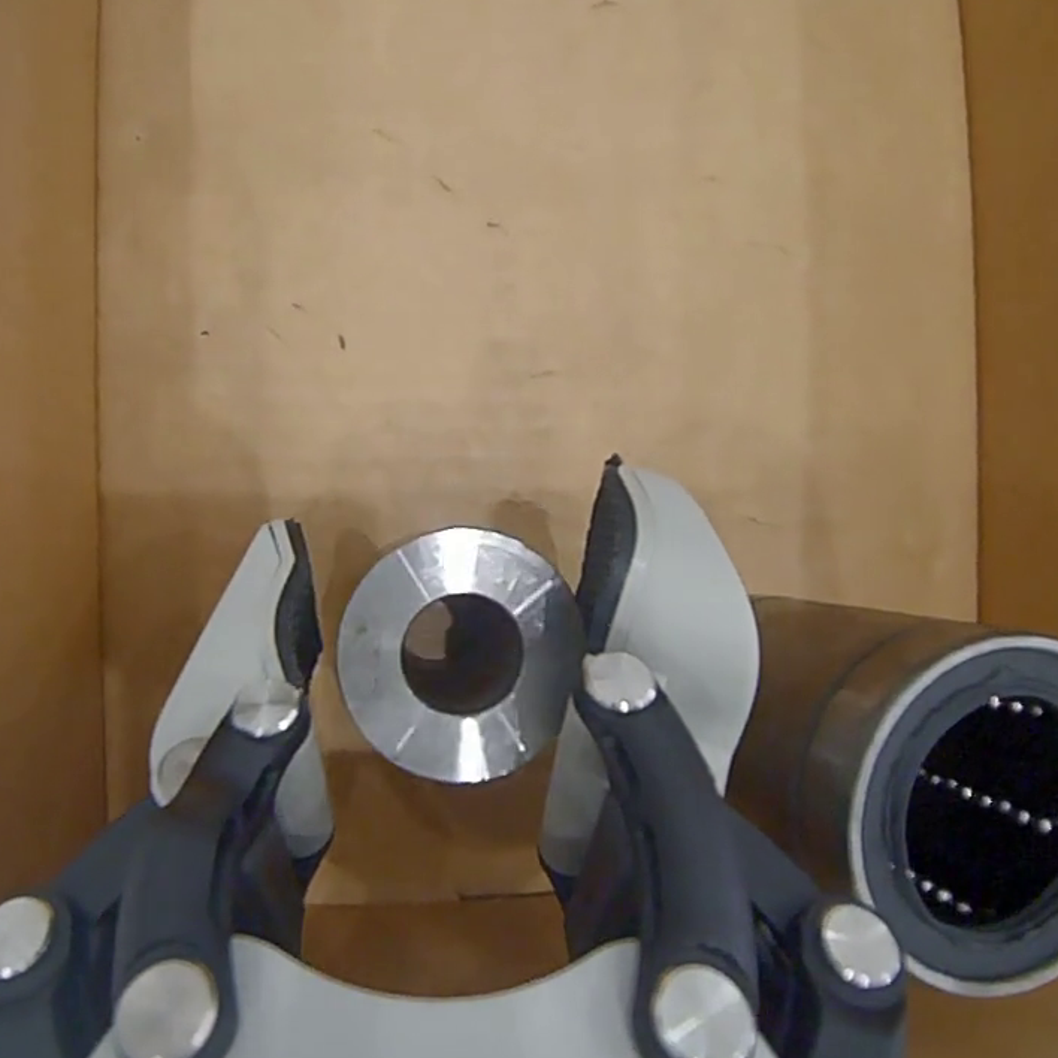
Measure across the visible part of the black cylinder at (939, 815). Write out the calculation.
Actual span ~ 4.8 cm
Endpoints: (918, 976), (966, 624)
Apparent span = sqrt((966 - 918)**2 + (976 - 624)**2) = 355 px
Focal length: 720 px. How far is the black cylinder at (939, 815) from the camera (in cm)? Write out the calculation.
Distance = focal length * actual span / apparent span = 720 * 4.8 / 355 = 9.7 cm
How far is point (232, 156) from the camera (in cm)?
14.8
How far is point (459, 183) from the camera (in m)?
0.153
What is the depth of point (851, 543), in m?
0.163
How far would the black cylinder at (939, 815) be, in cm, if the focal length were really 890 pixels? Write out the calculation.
Distance = focal length * actual span / apparent span = 890 * 4.8 / 355 = 12.0 cm
